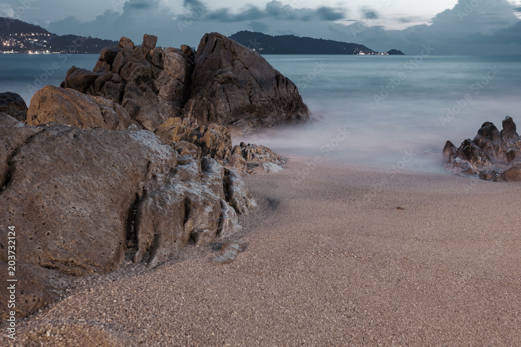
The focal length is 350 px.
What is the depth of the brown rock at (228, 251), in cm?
347.9
